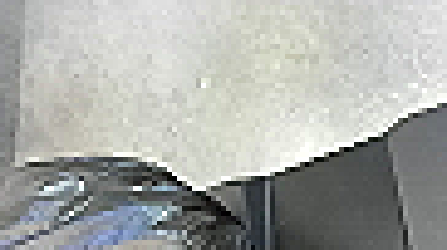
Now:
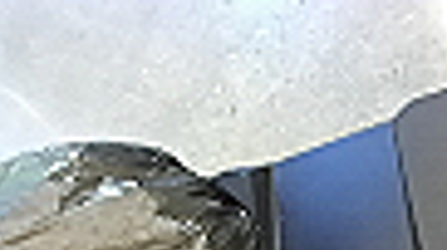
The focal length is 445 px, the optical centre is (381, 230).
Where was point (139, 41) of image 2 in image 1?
out of view
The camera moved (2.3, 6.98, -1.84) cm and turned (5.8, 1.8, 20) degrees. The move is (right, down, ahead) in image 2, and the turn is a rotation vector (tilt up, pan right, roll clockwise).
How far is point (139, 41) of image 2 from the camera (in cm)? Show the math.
Match in image 1: out of view, so can't triangulate
Estimated depth ~ 104.5 cm
